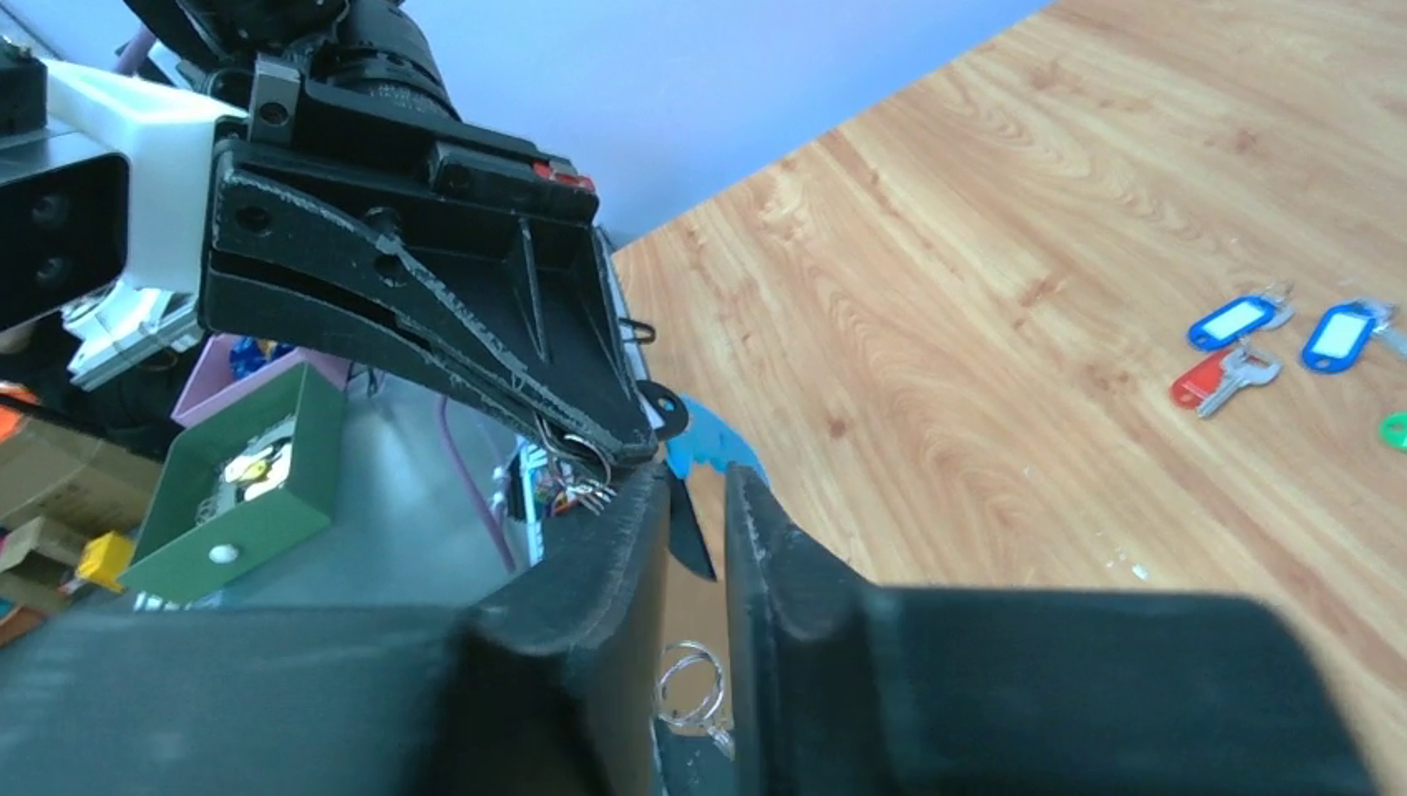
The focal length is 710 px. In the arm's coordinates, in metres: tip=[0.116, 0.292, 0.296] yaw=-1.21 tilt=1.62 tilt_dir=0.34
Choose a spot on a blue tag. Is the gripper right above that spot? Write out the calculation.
Blue tag: at (1341, 335)
Where the gripper would land: below the image
Error right in the image ≈ 0.269 m
Error up in the image ≈ 0.199 m
Image right, in the arm's axes = (cos(yaw), sin(yaw)) = (cos(-1.21), sin(-1.21)) = (0.353, -0.936)
Image up, in the arm's axes = (-sin(yaw), cos(yaw)) = (0.936, 0.353)
Move = error right × image right + error up × image up = 0.269 × (0.353, -0.936) + 0.199 × (0.936, 0.353) = (0.281, -0.182) m
New position = tip + move = (0.116, 0.292) + (0.281, -0.182) = (0.397, 0.110) m
Length of the move = √(0.281² + (-0.182)²) = 0.335 m
Lined up (within 0.02 m)? 0.335 ≥ 0.02, so no
